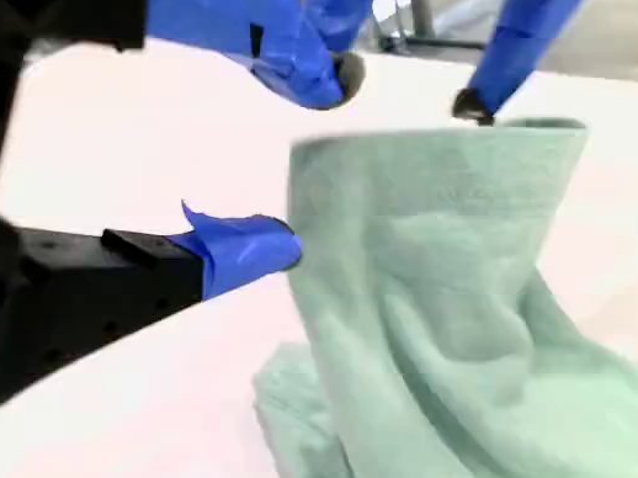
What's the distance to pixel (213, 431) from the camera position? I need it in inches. 9.7 in
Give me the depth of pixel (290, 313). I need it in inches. 11.4 in
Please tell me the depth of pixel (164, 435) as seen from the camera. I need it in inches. 10.0 in
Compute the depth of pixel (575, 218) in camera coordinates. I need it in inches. 11.2 in
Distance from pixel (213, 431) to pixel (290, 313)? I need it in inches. 2.9 in
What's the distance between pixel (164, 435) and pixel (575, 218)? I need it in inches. 9.5 in
